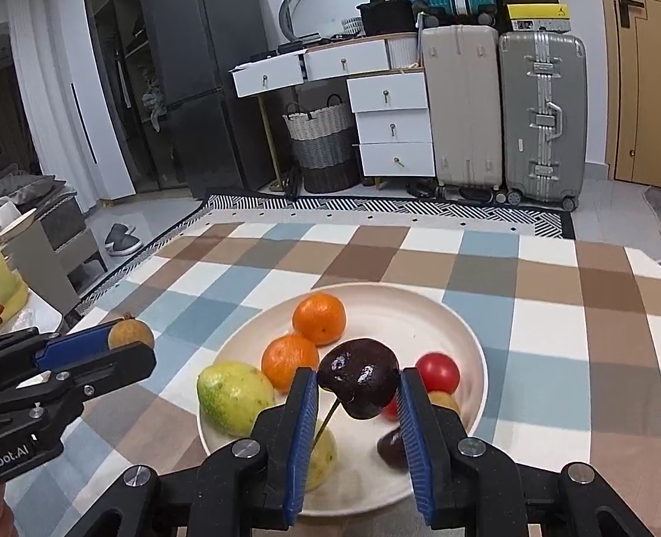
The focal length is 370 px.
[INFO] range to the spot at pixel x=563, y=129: 1.105 meters
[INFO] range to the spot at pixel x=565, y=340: 0.237 meters
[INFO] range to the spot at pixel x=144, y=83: 2.026 meters
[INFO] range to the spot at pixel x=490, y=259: 0.345 meters
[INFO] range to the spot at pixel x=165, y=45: 1.691 meters
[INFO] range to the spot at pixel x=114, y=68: 2.034 meters
